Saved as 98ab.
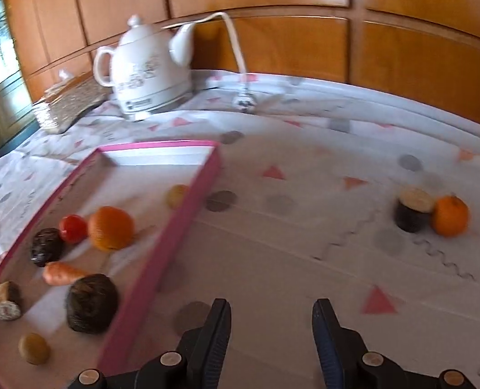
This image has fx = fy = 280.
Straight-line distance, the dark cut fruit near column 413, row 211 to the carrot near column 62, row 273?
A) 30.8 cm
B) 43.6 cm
A)
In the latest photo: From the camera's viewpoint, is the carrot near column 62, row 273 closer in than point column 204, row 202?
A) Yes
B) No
A)
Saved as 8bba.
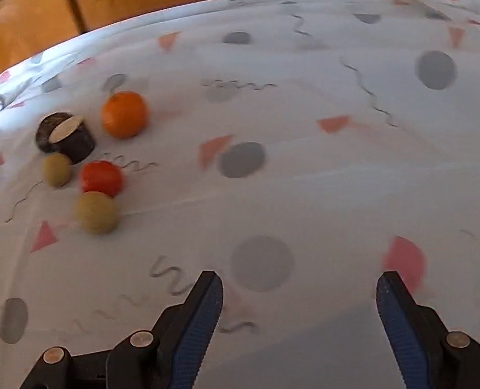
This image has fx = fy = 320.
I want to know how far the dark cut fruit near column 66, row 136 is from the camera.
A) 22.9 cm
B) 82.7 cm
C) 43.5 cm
A)
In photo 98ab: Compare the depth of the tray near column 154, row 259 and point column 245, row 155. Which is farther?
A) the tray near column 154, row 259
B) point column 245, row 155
B)
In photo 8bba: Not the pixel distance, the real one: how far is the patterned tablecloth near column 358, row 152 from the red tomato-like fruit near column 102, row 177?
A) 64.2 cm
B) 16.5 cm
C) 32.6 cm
B)
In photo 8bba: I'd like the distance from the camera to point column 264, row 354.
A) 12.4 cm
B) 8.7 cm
A)
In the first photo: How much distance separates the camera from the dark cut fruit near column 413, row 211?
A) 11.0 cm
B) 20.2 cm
B)
